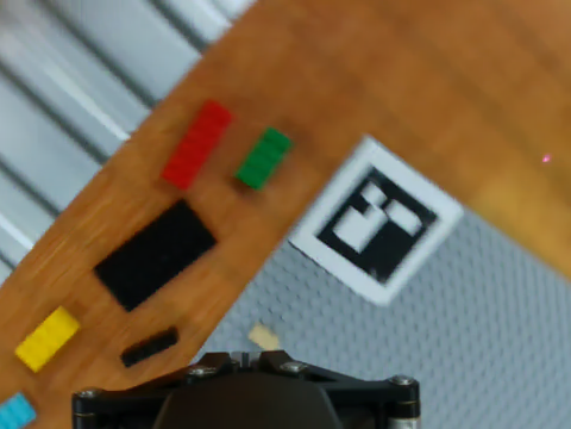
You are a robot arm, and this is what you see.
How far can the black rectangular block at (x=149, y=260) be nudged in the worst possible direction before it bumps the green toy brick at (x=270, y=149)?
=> 31 mm
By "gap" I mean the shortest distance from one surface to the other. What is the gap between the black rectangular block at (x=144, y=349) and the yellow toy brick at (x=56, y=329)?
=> 29 mm
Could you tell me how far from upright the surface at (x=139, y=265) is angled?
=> 89 degrees
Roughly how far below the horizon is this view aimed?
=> 83 degrees
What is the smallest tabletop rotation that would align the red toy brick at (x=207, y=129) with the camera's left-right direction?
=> 57 degrees
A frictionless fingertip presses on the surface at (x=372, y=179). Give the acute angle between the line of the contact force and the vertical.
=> 1 degree
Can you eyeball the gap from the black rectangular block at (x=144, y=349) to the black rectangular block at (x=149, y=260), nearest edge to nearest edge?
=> 18 mm
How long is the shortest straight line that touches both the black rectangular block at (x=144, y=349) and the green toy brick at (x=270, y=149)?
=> 89 mm
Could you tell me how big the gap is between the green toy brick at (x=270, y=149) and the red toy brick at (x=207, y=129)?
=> 17 mm
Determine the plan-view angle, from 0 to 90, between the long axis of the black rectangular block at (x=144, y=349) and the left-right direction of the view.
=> 26 degrees
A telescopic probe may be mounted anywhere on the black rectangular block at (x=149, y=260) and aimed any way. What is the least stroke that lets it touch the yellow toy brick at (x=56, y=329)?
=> 25 mm
